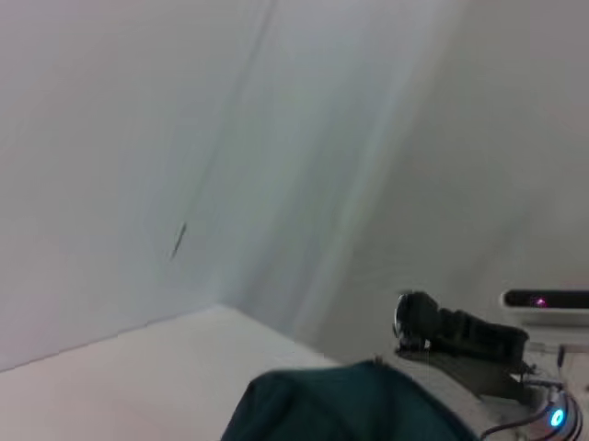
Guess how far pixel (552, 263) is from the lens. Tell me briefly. Around 1.51 metres.
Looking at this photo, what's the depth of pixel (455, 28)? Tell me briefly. Roughly 1.44 metres.
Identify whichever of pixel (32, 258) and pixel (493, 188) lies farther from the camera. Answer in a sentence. I'd go with pixel (493, 188).
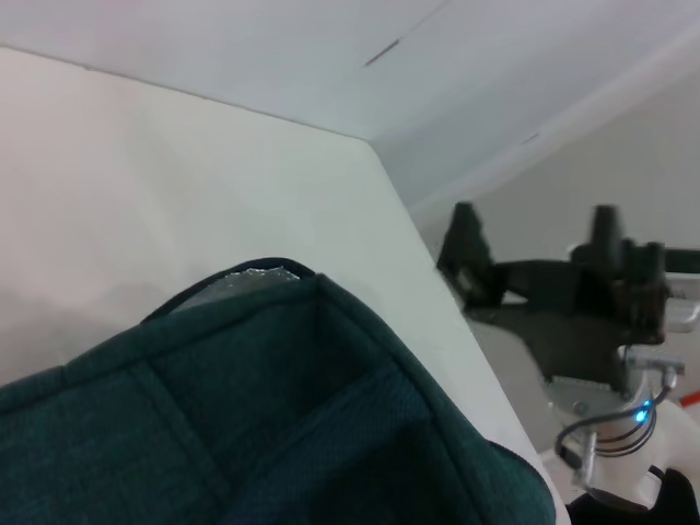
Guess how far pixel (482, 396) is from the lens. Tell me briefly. Around 0.84 metres.
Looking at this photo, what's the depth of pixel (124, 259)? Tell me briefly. Roughly 0.43 metres.
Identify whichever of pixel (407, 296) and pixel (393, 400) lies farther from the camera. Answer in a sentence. I'd go with pixel (407, 296).
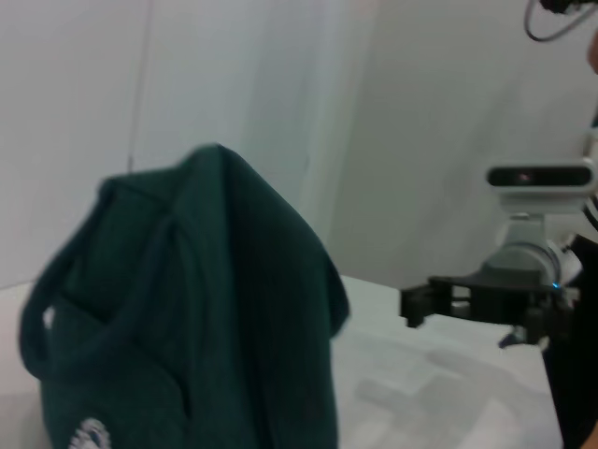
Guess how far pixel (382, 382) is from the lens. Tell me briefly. Around 0.57 metres.
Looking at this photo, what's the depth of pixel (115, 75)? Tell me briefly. Roughly 0.68 metres.
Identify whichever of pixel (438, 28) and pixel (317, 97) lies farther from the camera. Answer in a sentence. I'd go with pixel (438, 28).
